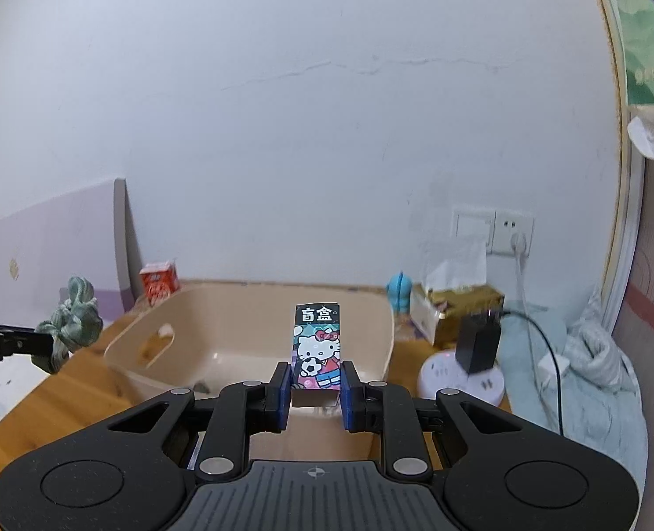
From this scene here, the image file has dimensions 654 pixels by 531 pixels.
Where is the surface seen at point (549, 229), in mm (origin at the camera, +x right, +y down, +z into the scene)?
(448, -82, 554)

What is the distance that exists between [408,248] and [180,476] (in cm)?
62.6

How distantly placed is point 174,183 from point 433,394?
69.2 cm

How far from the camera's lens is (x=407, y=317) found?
0.556 metres

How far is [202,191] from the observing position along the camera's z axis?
69.5 cm

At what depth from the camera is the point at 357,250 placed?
665mm

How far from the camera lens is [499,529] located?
3.4 centimetres

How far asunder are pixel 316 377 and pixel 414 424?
0.209 ft

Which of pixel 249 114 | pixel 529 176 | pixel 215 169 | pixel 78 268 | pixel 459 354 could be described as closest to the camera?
pixel 459 354

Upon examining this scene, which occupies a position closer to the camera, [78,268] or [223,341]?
[223,341]

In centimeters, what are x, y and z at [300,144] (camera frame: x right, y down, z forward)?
(-5.1, -23.8, 61.6)

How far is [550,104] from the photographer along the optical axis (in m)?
0.470

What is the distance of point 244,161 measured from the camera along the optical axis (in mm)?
651

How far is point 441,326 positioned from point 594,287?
1.470 feet

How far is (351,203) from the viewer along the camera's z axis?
63.6cm

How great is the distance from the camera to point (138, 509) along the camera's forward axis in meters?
0.036

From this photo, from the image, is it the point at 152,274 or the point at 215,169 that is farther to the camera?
the point at 215,169

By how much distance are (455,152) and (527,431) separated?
588mm

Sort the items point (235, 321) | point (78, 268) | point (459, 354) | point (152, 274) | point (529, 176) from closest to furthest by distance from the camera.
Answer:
point (459, 354) < point (235, 321) < point (152, 274) < point (529, 176) < point (78, 268)

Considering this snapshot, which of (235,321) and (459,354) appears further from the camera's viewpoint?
(235,321)

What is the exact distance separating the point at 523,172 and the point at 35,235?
141.0 cm

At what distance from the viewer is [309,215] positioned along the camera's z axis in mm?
663

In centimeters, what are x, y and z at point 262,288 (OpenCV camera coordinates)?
(-8.3, 2.9, 41.9)
